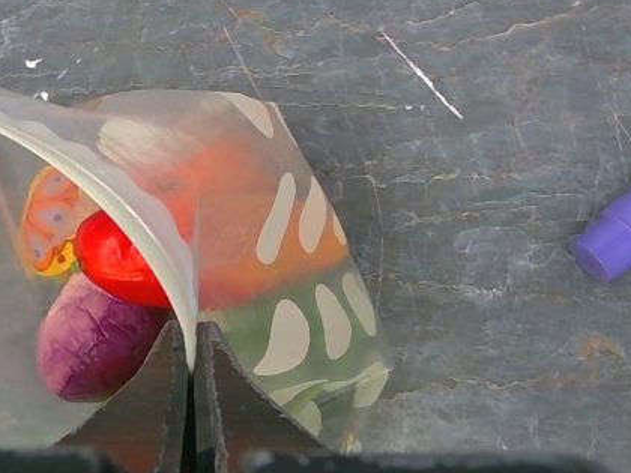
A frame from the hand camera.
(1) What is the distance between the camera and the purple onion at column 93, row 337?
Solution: Relative to the camera, the purple onion at column 93, row 337 sits at a depth of 25.5 centimetres.
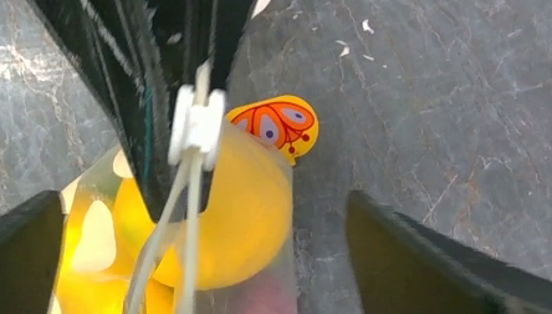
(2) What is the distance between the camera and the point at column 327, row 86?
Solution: Relative to the camera, the point at column 327, row 86 sits at a depth of 37.4 centimetres.
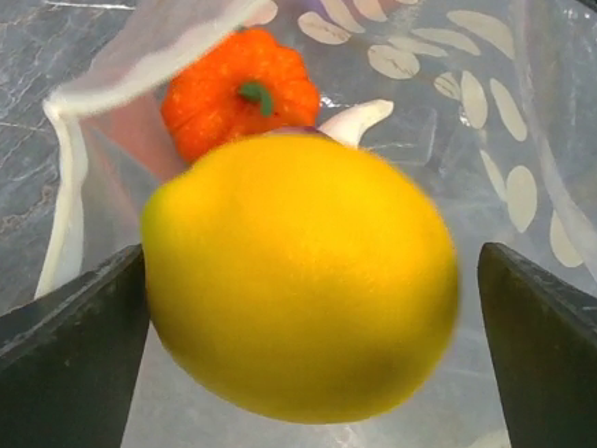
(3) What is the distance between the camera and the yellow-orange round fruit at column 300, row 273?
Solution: Relative to the camera, the yellow-orange round fruit at column 300, row 273 sits at a depth of 12.4 centimetres.
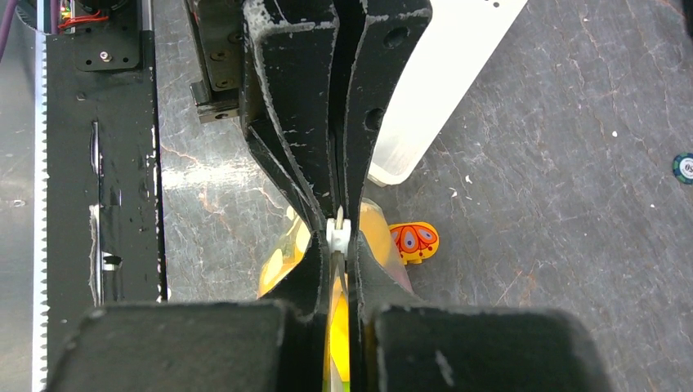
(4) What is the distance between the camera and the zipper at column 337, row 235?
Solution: Relative to the camera, the zipper at column 337, row 235 sits at a depth of 13.5 centimetres.
